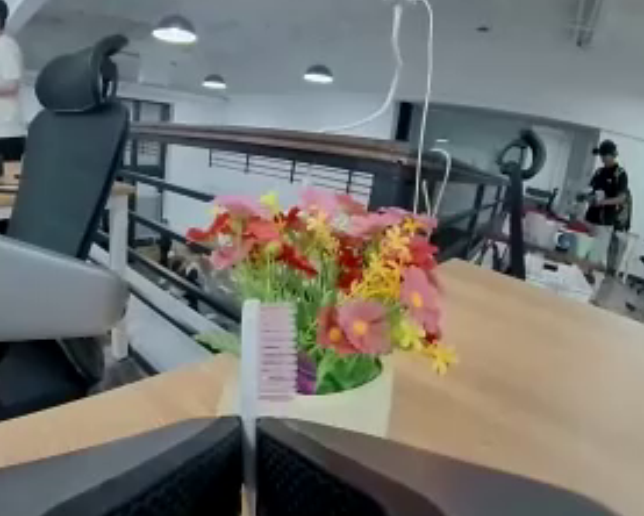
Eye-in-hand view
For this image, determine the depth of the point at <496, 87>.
approx. 446 centimeters
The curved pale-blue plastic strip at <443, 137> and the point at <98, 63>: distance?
no curved pale-blue plastic strip in this image
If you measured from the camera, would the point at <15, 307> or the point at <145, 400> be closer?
the point at <15, 307>
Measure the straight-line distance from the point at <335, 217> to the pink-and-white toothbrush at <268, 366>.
approx. 11 centimeters
